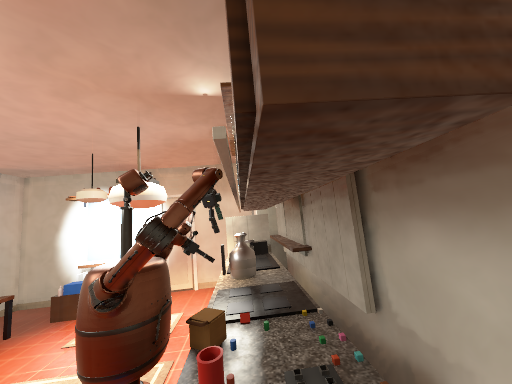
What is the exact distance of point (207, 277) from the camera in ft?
16.100

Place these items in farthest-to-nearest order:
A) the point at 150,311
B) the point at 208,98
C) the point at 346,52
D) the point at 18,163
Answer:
the point at 18,163, the point at 208,98, the point at 150,311, the point at 346,52

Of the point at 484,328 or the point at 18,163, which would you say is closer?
the point at 484,328

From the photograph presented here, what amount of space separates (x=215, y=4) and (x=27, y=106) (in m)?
2.502

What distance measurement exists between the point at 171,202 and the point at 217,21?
13.829 feet

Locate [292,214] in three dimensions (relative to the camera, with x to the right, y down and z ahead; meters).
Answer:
(0.468, 0.289, 2.582)

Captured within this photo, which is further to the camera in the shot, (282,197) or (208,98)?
(208,98)

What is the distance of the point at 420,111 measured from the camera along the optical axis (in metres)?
0.308

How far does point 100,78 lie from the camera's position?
1970 millimetres

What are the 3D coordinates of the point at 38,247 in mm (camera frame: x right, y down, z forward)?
(-5126, 1308, 4741)

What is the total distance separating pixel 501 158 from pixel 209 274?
5.160 m

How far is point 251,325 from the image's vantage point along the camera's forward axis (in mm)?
1183

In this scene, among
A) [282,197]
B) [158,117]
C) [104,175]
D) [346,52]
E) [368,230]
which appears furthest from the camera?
[104,175]

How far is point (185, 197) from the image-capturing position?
751mm

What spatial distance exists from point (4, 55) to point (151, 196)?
1675mm

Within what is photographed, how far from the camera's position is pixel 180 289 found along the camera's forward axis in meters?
4.792

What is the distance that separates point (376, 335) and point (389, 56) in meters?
1.597

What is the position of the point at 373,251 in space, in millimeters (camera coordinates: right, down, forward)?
(723, 366, 1238)

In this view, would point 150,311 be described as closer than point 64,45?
Yes

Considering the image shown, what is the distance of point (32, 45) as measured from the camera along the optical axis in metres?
1.569

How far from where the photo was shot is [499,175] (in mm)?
611

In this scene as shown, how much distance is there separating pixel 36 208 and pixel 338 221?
680.5cm

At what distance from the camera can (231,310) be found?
4.398ft
